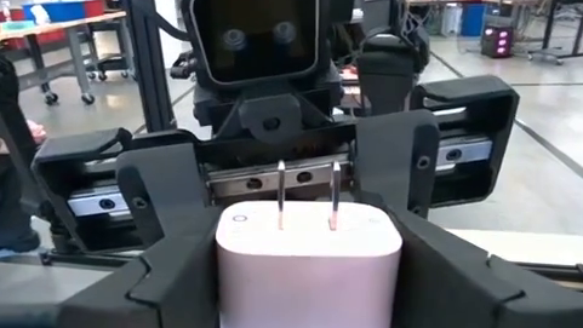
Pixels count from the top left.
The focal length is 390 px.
distance camera the spot at [90, 200] approx. 15.8 cm
How much distance separates the camera from the spot at [544, 90]? approx. 452.5 cm
I want to know how far the spot at [412, 291] is from the camera. approx. 8.9 cm
